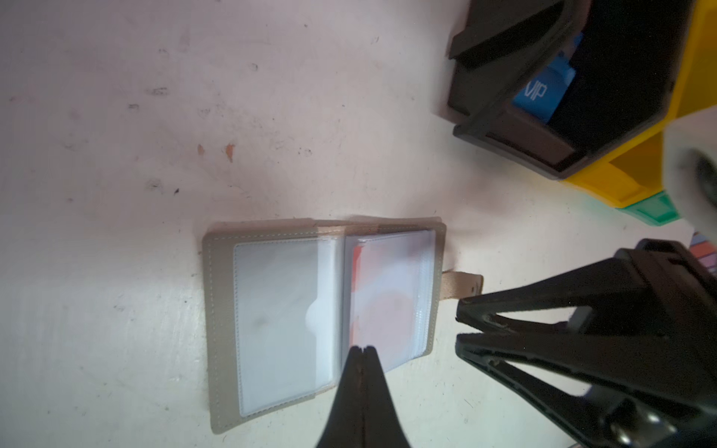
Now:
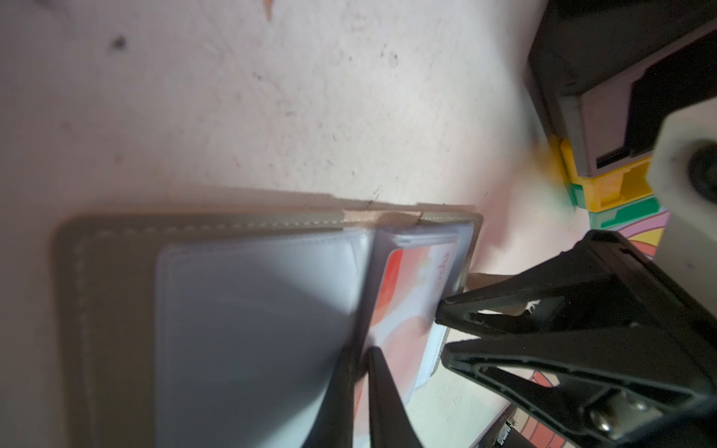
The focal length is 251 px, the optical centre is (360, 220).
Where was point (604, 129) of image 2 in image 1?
[531, 143]
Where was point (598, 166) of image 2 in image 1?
[564, 169]
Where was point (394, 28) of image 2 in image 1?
[302, 139]
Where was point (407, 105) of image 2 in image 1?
[323, 173]
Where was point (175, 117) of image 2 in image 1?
[199, 210]
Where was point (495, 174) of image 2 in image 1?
[441, 195]
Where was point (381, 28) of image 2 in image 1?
[293, 143]
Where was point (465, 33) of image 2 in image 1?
[362, 119]
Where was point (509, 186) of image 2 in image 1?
[467, 201]
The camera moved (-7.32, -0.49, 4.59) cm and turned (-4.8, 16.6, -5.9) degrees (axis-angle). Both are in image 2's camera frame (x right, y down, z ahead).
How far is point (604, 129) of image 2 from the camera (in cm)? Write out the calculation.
Match in image 1: (531, 143)
Lens distortion: small
Without the rotation = (531, 143) rotated by (4.8, -16.6, 5.9) degrees = (450, 144)
Parallax in x = 450 - 604 = -154 px
Pixels from centre = 450 - 360 = 90 px
Depth = (focal length * move right - pixels from centre * move ahead) / parallax = (251 * (-7.32) - 90 * 4.59) / (-154) = (-1837.32 - 413.1) / (-154) = -2250.42 / (-154) = 14.6 cm
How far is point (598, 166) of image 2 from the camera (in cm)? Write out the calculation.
Match in image 1: (564, 169)
Lens distortion: small
Without the rotation = (564, 169) rotated by (4.8, -16.6, 5.9) degrees = (470, 172)
Parallax in x = 470 - 598 = -128 px
Pixels from centre = 470 - 360 = 110 px
Depth = (focal length * move right - pixels from centre * move ahead) / parallax = (251 * (-7.32) - 110 * 4.59) / (-128) = (-1837.32 - 504.9) / (-128) = -2342.22 / (-128) = 18.3 cm
